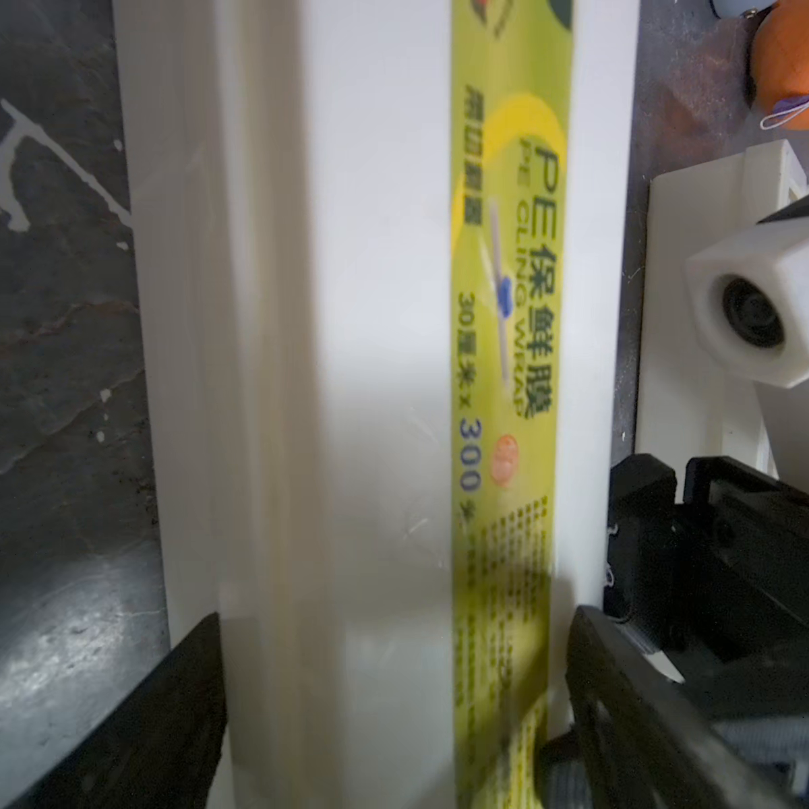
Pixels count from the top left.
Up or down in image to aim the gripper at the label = Up.
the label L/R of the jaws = Right.
